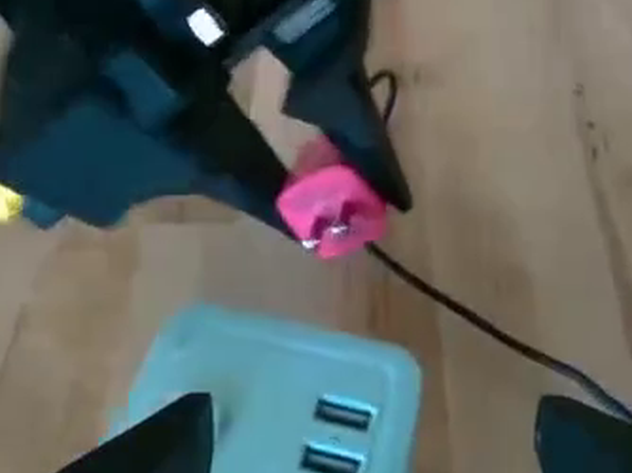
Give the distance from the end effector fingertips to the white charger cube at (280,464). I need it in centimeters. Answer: About 3.6 centimeters from the white charger cube at (280,464).
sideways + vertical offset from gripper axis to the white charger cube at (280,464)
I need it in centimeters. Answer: Aligning the claw with the white charger cube at (280,464) in the gripper's frame takes 1.8 centimeters left and 2.3 centimeters down.
